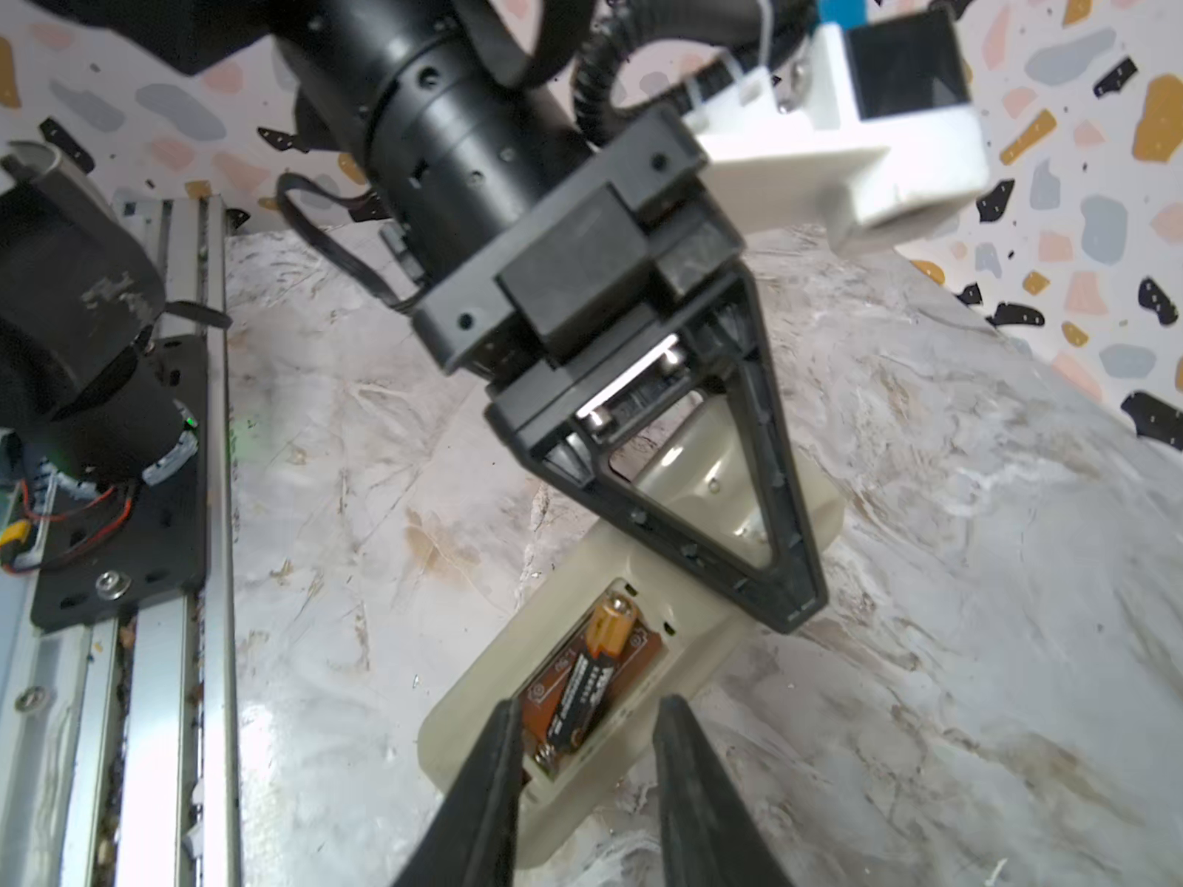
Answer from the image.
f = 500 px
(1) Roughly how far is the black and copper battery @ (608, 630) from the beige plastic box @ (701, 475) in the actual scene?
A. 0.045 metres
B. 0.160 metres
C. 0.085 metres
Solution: A.
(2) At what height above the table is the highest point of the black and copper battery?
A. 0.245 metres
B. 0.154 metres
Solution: B.
